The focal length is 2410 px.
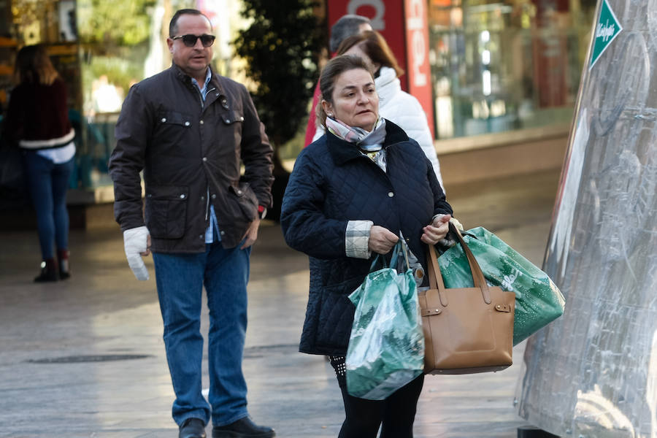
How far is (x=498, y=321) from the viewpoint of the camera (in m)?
7.39

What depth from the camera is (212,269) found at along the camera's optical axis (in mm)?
10891

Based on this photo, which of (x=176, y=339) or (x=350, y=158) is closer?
(x=350, y=158)

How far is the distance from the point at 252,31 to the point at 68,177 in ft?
24.2

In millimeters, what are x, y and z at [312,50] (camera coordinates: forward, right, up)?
(28297, -193, 1973)

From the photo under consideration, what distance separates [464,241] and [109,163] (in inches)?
119

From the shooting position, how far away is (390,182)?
7.96 meters

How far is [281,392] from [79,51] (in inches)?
684

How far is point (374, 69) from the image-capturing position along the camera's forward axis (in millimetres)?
11734

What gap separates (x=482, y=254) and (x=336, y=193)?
1.71ft

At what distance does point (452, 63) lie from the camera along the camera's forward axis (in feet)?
124

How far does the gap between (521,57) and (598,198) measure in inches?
1259

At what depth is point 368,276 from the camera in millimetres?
7555

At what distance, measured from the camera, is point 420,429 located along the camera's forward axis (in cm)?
1108

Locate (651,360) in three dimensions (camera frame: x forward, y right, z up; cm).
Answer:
(927, 124, -54)

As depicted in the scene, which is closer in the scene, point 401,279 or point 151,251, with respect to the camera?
point 401,279

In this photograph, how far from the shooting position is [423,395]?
12.4m

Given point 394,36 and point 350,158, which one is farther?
point 394,36

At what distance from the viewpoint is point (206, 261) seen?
35.4ft

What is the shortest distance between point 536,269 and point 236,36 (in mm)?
22864

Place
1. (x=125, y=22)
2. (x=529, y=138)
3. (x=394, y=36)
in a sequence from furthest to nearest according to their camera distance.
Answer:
(x=529, y=138) → (x=125, y=22) → (x=394, y=36)

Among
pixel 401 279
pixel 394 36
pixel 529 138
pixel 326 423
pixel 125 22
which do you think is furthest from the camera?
pixel 529 138

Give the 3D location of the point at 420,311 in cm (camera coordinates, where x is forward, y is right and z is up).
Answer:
(734, 28, -28)
